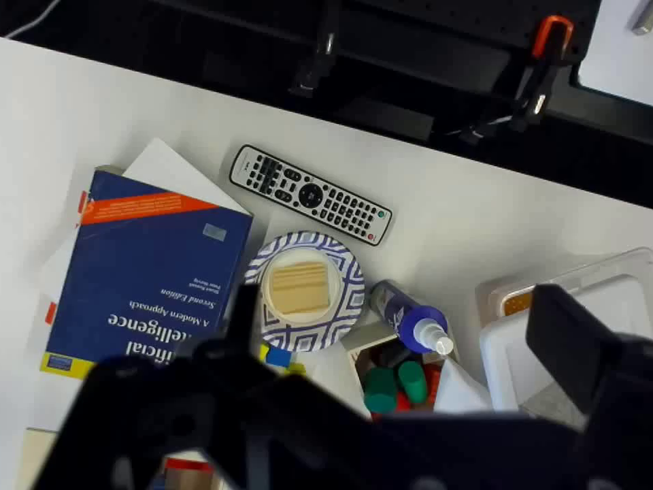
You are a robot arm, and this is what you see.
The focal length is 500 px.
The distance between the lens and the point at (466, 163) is 65.7 centimetres.
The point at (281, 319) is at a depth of 63.8 centimetres.
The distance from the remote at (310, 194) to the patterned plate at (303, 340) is 18.2 centimetres.
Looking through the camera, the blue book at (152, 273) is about 55.8 centimetres away.
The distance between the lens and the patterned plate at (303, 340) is 62.5 centimetres.
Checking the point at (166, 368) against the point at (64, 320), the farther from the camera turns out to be the point at (64, 320).
